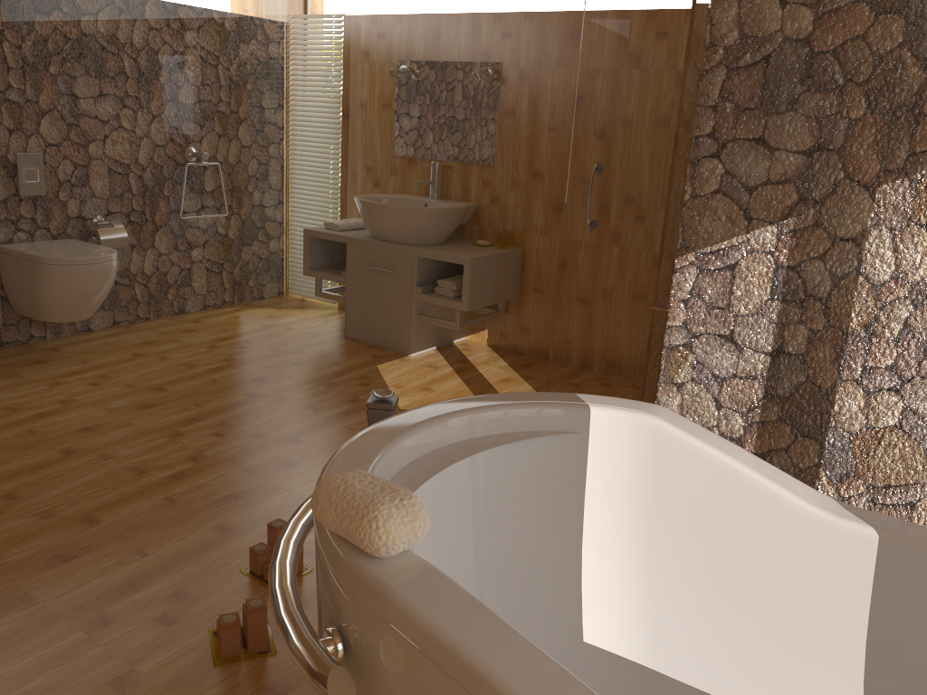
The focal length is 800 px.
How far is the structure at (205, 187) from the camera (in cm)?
454.2
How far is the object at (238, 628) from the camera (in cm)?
188.1
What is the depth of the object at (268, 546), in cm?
218.2
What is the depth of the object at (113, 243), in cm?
413.9
